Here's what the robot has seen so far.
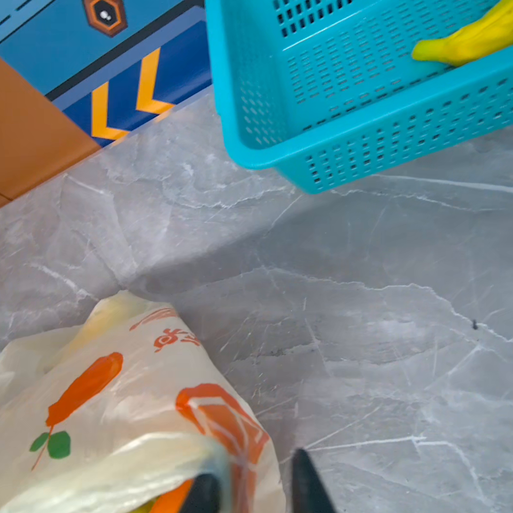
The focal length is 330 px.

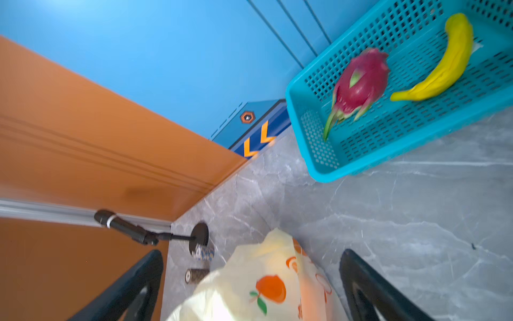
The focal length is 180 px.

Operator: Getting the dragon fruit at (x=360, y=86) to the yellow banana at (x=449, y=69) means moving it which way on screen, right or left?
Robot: right
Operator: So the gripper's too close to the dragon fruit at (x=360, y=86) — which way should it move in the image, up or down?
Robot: down
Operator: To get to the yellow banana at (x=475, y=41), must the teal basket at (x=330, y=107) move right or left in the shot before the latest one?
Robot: right
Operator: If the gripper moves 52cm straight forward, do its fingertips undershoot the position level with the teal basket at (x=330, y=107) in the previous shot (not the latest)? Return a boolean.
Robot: False
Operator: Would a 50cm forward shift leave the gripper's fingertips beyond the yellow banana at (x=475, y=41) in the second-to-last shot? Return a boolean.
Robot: True
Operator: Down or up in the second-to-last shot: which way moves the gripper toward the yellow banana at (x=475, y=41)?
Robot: up
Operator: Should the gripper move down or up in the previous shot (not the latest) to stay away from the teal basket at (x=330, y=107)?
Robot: down
